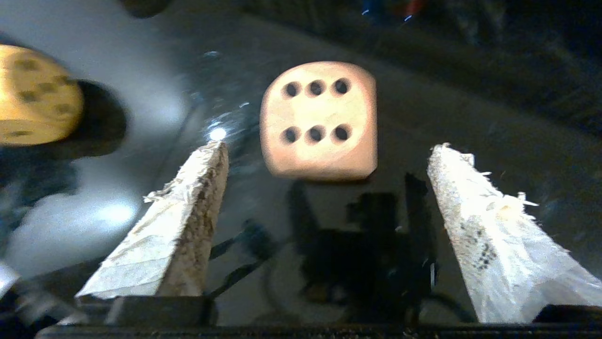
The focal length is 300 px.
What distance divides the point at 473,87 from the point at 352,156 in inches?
3.74

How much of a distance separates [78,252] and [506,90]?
0.937 ft

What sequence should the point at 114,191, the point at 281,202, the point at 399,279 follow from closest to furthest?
the point at 399,279
the point at 281,202
the point at 114,191

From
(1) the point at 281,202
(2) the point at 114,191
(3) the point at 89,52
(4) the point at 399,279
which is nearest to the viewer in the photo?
(4) the point at 399,279

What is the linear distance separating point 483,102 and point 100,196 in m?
0.25

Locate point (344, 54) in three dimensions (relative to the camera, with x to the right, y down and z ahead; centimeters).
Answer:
(2.7, -7.2, 18.7)

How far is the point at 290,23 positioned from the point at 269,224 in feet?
0.43

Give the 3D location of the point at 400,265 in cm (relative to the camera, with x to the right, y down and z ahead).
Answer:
(5.3, 5.0, 16.1)

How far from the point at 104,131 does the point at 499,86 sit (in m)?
0.26

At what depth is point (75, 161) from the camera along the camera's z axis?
0.22 m

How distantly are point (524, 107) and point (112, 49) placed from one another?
27.9cm

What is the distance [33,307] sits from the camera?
8.05 inches

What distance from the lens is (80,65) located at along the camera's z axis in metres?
0.23

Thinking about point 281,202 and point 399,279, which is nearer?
point 399,279

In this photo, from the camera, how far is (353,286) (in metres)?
0.16

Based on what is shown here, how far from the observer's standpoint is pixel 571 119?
15.5 centimetres

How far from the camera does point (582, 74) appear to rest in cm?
15.8

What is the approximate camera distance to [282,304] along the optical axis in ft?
0.56

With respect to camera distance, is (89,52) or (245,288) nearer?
(245,288)

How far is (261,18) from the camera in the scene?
205mm

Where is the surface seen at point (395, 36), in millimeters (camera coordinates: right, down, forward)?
(57, -81, 182)

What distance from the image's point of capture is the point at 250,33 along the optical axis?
0.20 metres

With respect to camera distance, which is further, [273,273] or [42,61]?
[42,61]
